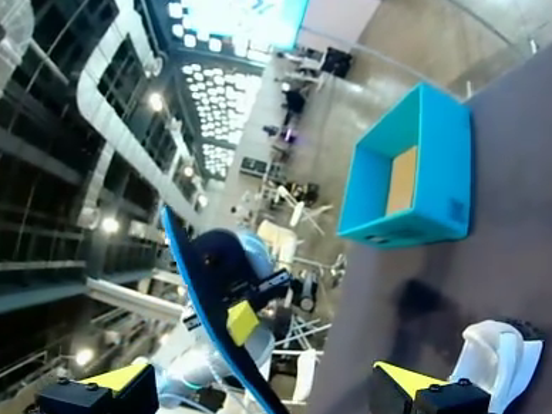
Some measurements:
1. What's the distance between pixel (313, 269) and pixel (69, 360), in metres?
About 6.00 m.
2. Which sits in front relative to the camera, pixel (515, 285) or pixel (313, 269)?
Pixel (515, 285).
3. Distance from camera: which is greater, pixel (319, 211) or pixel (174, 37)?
Pixel (174, 37).
